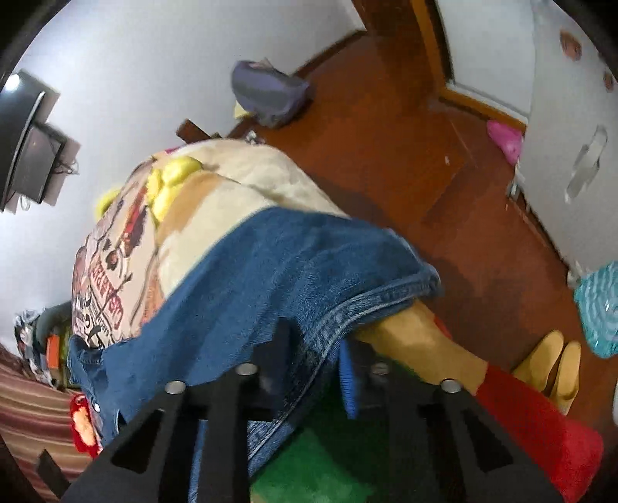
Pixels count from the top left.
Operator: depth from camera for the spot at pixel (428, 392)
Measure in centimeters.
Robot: 6.3 cm.
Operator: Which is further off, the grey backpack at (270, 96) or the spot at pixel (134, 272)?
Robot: the grey backpack at (270, 96)
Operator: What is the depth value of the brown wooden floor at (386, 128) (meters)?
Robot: Estimated at 0.829 m.
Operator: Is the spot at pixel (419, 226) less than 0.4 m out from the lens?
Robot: no
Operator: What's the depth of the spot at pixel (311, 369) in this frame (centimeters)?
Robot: Close to 10.1 cm.
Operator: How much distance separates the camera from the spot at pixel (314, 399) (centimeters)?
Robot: The camera is 9.7 cm from the spot at pixel (314, 399).
